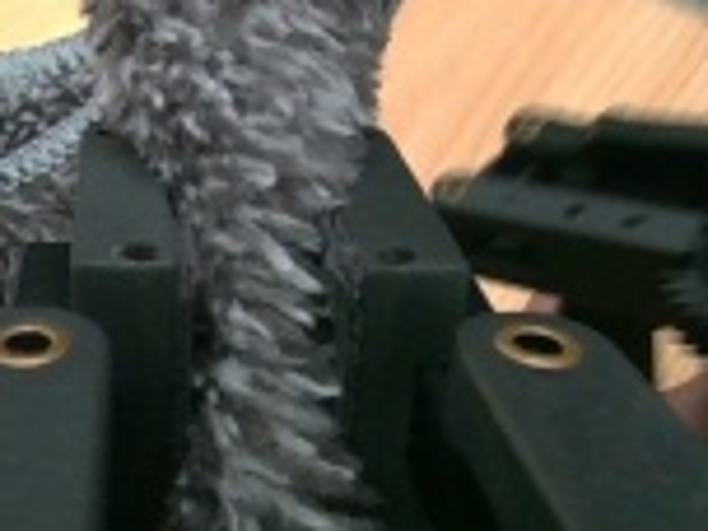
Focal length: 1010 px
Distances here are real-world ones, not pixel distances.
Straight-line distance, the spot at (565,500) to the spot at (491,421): 1 cm.
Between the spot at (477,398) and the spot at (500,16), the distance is 32 cm.
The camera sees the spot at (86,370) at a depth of 7 cm.
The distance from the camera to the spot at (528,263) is 19 cm.
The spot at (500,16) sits 38 cm from the camera.
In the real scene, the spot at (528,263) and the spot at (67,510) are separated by 14 cm, point to point.
